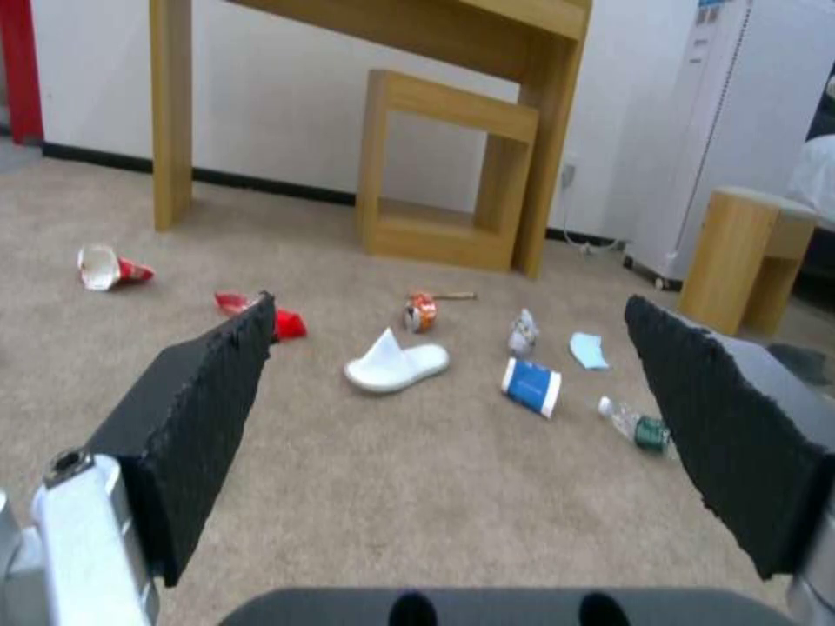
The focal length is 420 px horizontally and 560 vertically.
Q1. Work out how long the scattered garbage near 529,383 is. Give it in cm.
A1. 11.8

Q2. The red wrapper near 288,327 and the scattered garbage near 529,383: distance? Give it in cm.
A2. 54.2

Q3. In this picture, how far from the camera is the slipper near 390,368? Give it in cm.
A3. 86.8

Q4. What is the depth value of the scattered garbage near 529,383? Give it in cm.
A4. 90.4

